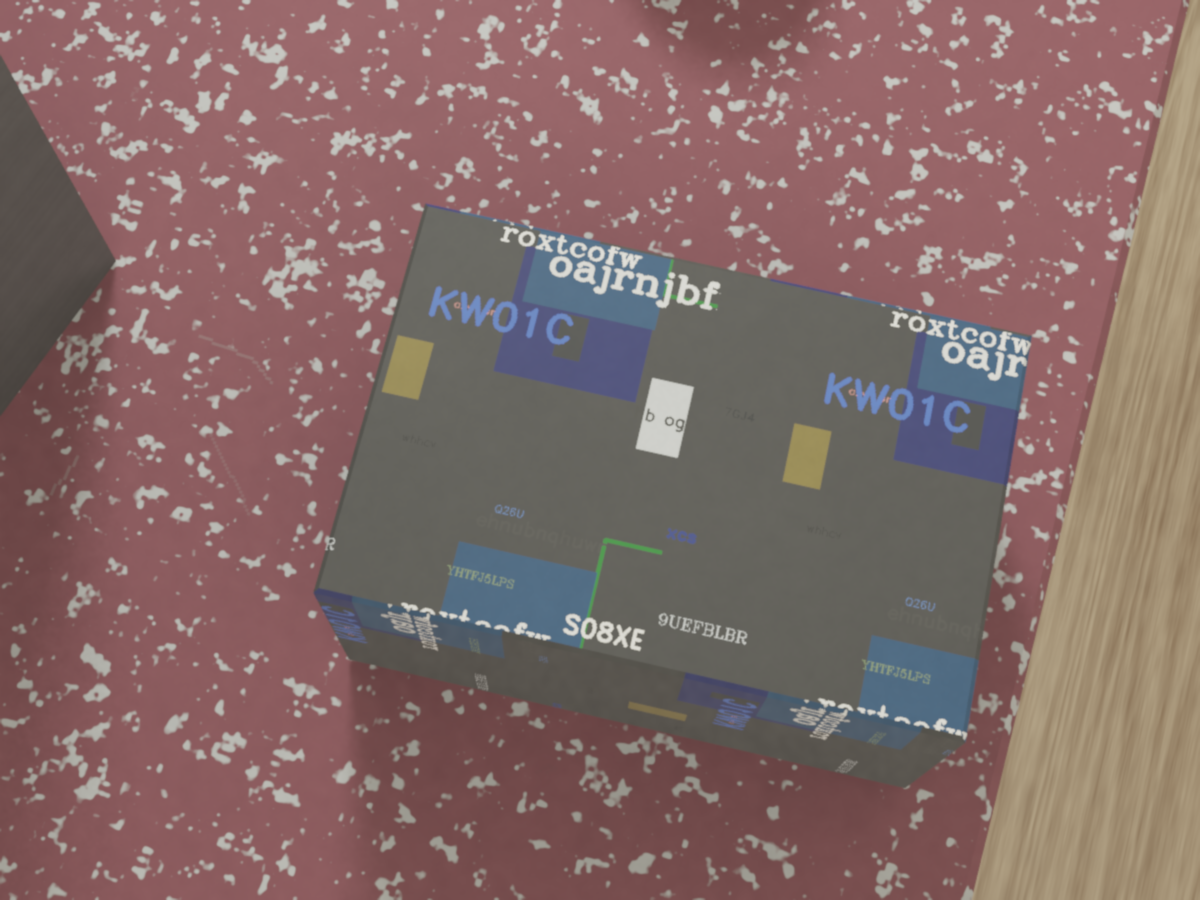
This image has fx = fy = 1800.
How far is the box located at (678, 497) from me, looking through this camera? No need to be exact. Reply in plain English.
Looks like 0.29 m.
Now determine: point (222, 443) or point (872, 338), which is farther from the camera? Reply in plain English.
Point (222, 443) lies farther out.
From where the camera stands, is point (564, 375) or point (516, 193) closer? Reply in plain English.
Should be point (564, 375).
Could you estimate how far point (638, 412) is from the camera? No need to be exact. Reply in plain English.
Somewhere near 0.29 m.
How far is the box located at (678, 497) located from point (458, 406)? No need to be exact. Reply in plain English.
Approximately 0.04 m.
